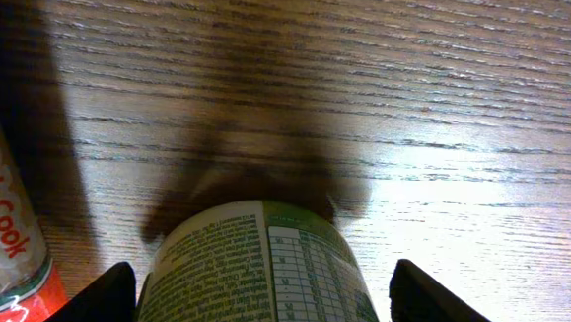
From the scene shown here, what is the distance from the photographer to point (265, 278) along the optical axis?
68 mm

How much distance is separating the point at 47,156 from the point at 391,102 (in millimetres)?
90

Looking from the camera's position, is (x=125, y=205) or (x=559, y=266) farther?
(x=559, y=266)

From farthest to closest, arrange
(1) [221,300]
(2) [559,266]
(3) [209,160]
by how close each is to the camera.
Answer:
(2) [559,266] > (3) [209,160] > (1) [221,300]

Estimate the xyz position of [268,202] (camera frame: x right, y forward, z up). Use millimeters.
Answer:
(-5, 92, -12)

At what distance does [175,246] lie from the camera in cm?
8.5

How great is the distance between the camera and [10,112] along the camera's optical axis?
0.244ft

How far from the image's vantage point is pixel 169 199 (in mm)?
93

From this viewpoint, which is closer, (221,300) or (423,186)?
(221,300)

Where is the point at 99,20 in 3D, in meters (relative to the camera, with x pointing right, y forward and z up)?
(-0.039, 0.067, 0.030)

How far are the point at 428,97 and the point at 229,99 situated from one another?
5.1cm

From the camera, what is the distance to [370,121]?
8.6 cm

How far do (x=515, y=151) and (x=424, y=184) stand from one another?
28mm

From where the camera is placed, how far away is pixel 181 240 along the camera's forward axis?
0.279 ft

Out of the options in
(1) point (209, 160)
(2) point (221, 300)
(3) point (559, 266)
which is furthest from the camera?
(3) point (559, 266)

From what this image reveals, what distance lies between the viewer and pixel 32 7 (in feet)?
0.210

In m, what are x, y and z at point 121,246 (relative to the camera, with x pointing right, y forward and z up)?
(-0.053, 0.101, -0.027)

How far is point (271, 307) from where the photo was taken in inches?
2.44

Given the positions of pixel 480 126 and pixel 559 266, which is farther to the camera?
pixel 559 266

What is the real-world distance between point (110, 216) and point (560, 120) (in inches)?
5.24

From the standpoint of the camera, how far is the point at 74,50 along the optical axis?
0.227 ft
